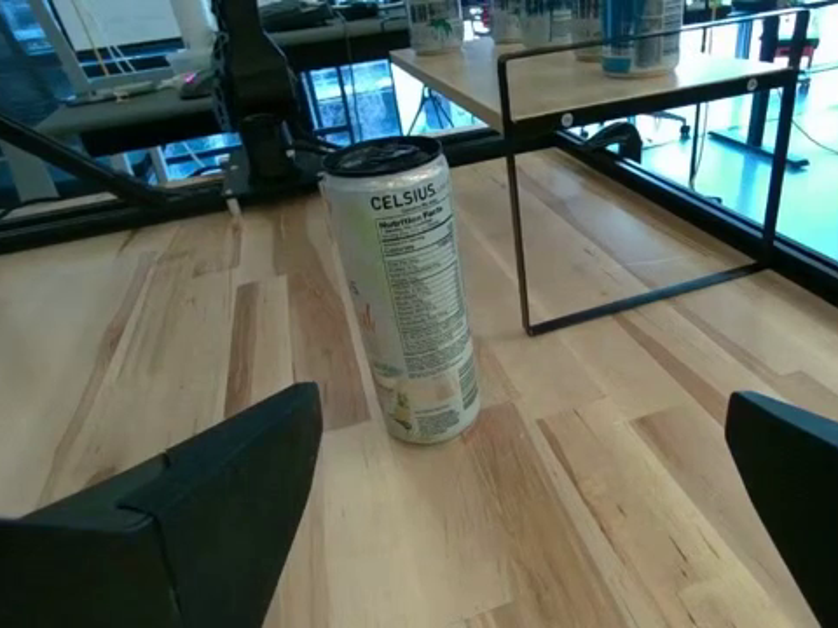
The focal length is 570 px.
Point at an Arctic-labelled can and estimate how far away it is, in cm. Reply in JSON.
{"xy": [386, 184], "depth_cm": 23.4}
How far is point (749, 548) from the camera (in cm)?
24.3
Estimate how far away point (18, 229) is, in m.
0.64
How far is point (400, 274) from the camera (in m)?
0.26
